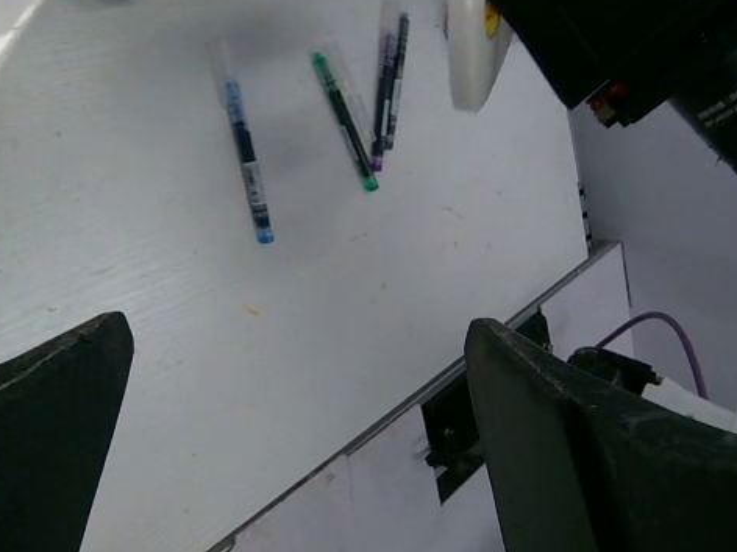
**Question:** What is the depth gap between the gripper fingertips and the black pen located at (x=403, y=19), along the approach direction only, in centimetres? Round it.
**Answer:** 40 centimetres

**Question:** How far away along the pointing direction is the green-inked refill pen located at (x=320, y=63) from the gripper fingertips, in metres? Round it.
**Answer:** 0.32 metres

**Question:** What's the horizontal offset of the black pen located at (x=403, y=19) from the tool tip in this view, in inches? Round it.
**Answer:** 3 inches right

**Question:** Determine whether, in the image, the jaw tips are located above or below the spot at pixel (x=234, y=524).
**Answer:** above

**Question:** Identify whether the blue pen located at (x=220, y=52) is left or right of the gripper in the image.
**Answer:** left

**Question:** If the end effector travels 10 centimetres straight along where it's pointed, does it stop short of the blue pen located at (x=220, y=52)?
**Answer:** yes

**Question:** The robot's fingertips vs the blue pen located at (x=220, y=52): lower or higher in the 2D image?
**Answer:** lower

